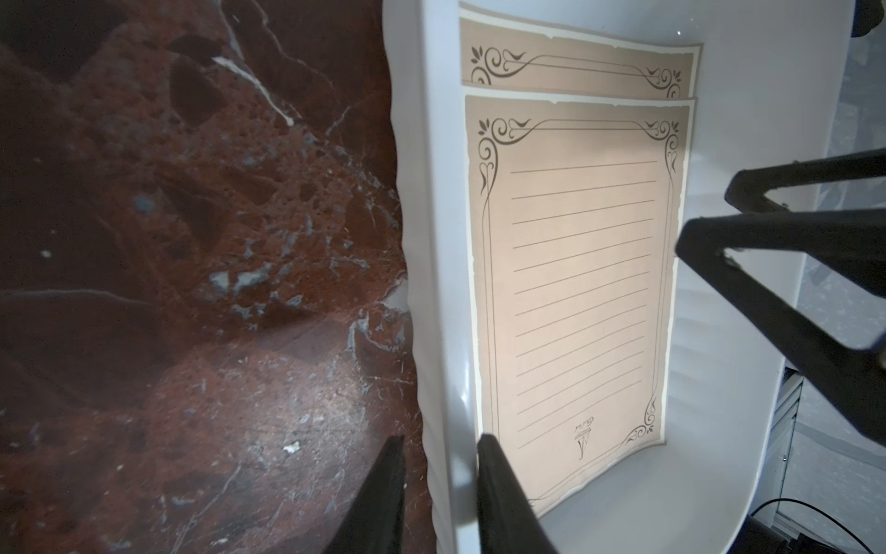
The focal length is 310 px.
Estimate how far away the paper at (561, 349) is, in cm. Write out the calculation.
Real size ~ 24.8 cm
Edge pixels: (552, 505), (578, 96)
Size in the image = sqrt((578 - 552)**2 + (505 - 96)**2) = 410 px
Depth = focal length * real size / size in the image = 310 * 24.8 / 410 = 18.8 cm
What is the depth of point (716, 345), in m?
0.221
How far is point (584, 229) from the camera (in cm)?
18.6
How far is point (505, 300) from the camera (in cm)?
16.8
